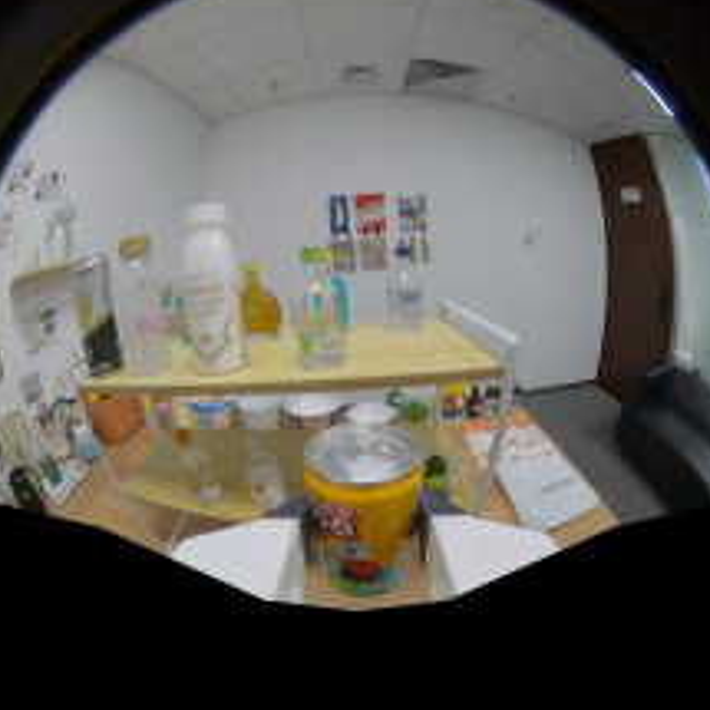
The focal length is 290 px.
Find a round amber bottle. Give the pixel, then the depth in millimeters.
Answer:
(259, 302), 322 millimeters

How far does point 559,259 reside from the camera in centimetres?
187.0

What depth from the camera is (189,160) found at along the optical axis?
141.0 cm

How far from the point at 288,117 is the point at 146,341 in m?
2.249

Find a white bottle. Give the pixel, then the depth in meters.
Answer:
[213,288], 0.207 meters

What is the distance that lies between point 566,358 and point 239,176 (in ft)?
10.318

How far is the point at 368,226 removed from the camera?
184.7 cm

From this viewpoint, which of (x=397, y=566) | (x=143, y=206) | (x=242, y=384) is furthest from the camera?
(x=143, y=206)

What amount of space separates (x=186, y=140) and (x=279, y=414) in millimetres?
2003

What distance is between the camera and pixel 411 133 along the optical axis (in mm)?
1618

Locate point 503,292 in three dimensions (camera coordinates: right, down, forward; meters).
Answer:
(1.139, -0.480, 1.972)

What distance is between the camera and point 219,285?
0.690 ft

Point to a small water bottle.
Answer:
(404, 288)

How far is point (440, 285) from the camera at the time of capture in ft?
6.452

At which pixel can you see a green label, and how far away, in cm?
(318, 308), 21.4 cm

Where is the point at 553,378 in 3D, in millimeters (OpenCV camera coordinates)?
(1818, 218, 2194)

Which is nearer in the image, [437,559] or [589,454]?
[437,559]

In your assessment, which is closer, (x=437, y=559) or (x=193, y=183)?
(x=437, y=559)

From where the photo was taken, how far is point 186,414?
675mm

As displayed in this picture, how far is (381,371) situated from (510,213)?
2.243 meters

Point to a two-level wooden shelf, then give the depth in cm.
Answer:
(401, 361), 23.6 cm

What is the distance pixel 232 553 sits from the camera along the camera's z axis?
2.54 inches
